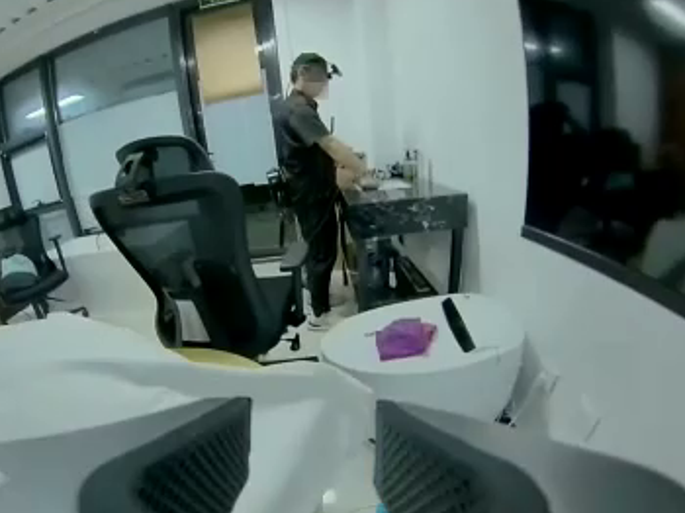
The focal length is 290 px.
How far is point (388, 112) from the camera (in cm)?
192.8
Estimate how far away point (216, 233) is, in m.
0.77
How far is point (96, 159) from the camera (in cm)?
259.4
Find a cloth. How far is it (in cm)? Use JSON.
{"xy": [406, 339], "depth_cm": 88.2}
